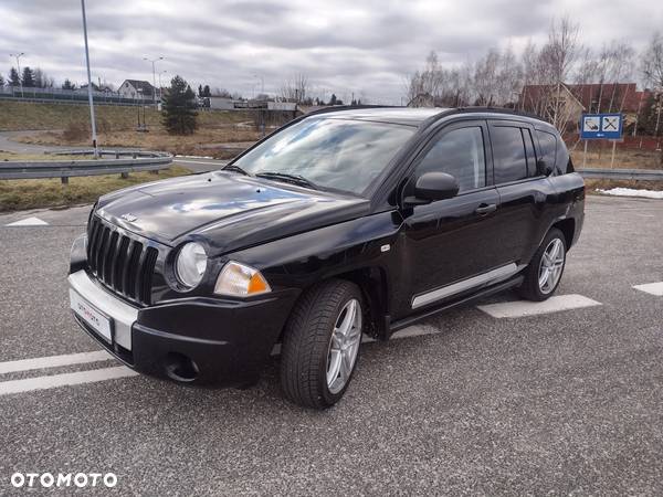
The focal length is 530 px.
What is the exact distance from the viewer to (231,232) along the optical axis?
263 centimetres

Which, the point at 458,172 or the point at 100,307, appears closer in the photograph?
the point at 100,307

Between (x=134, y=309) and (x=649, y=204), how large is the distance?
1407 centimetres

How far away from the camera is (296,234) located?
2.77 m

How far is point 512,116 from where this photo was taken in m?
4.62

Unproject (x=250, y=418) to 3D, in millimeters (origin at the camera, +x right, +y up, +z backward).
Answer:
(-451, -941, -2914)

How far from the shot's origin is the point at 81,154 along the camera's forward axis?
2538 cm

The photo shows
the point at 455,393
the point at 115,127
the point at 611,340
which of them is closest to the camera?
the point at 455,393

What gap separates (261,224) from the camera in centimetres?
272

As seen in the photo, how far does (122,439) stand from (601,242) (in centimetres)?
755

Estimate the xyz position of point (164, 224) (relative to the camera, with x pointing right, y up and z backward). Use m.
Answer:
(-0.89, 0.13, -2.80)

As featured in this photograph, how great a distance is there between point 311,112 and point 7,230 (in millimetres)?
5736

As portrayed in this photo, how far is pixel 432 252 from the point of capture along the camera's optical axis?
355 centimetres

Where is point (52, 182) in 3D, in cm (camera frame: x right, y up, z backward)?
(-665, 157, -1252)

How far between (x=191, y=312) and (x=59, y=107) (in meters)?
86.4

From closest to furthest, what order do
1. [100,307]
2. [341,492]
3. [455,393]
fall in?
[341,492]
[100,307]
[455,393]

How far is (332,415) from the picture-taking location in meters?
2.99

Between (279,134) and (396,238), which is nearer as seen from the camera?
(396,238)

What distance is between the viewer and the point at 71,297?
3.24m

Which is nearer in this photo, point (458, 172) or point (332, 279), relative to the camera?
point (332, 279)

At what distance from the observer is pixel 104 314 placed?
2.77m

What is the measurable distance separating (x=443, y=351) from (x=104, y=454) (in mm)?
2386

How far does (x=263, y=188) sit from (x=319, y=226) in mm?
761
